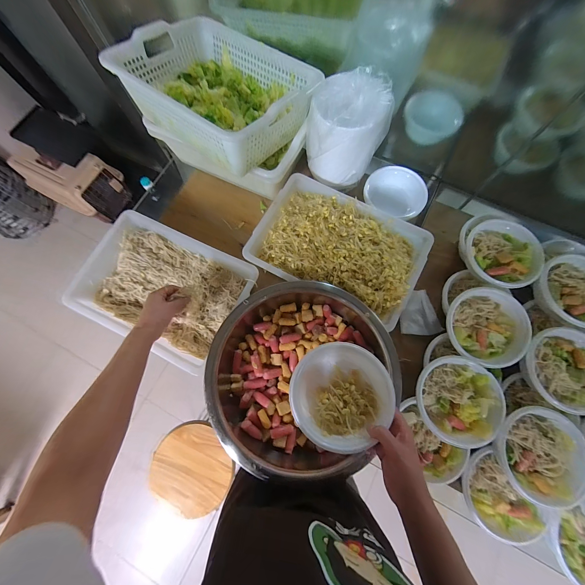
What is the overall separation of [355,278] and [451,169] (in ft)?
2.157

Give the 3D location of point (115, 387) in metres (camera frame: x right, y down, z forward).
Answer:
(-0.258, 0.139, 0.370)

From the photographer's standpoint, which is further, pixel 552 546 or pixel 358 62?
pixel 358 62

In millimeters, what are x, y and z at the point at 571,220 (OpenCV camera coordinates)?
(825, -212, 750)

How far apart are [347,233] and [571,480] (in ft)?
2.151

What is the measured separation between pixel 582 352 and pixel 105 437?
87.5 cm

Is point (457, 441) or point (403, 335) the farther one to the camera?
point (403, 335)

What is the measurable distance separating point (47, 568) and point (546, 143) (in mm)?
1149

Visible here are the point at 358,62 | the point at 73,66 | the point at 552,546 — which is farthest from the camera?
the point at 73,66

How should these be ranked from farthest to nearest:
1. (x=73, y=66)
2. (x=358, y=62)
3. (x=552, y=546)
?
(x=73, y=66) → (x=358, y=62) → (x=552, y=546)

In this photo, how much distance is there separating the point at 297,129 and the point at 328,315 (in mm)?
472

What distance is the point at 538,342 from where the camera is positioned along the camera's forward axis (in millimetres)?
525

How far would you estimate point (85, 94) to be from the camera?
130.4cm

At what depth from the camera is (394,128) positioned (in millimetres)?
781

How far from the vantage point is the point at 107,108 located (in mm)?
1386

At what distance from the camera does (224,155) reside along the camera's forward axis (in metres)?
0.543

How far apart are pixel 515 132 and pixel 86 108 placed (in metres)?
1.886

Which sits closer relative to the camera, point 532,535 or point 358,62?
point 532,535

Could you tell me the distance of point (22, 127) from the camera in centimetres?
133.8

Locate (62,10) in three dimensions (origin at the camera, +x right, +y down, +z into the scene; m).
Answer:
(-0.795, -0.976, 0.877)

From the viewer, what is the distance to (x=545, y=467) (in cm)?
48.3

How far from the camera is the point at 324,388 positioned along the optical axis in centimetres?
46.2

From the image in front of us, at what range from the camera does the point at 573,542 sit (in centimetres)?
49.7
